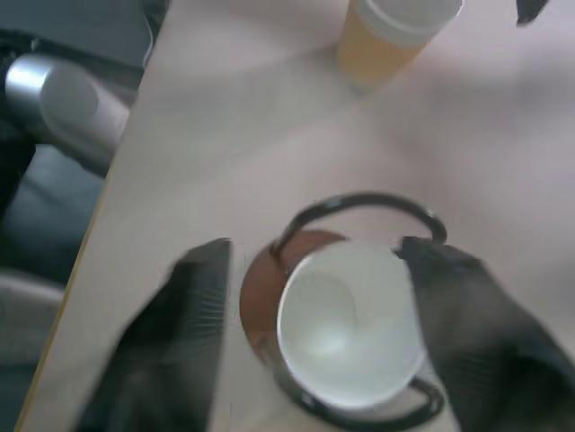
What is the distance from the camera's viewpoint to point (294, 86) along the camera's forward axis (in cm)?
29.3

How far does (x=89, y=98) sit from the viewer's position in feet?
1.315

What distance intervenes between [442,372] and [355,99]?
0.257m

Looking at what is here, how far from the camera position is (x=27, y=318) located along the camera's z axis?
37.2 cm

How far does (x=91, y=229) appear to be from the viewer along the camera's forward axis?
24.7cm

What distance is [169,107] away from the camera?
0.899ft

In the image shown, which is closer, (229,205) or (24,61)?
(229,205)

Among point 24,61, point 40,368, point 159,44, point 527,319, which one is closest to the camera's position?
point 527,319

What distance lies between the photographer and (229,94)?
28.3cm

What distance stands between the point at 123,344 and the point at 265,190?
0.690 ft

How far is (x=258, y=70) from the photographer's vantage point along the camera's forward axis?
291 millimetres

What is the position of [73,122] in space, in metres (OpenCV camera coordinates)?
(-0.231, -0.103, 0.387)

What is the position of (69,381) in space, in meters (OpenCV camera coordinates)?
(-0.137, 0.105, 0.224)

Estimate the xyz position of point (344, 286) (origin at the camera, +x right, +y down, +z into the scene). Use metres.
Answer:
(0.044, 0.051, 0.257)

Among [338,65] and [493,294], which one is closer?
[493,294]

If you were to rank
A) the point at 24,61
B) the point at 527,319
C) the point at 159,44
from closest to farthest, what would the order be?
the point at 527,319
the point at 159,44
the point at 24,61

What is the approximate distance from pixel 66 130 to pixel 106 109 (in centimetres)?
5.3

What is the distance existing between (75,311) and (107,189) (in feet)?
0.283

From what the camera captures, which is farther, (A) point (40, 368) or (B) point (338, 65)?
(B) point (338, 65)

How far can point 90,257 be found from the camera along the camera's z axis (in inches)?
9.54

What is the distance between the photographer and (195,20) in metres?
0.293

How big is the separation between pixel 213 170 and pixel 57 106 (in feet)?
0.755

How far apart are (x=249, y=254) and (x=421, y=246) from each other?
0.574 ft
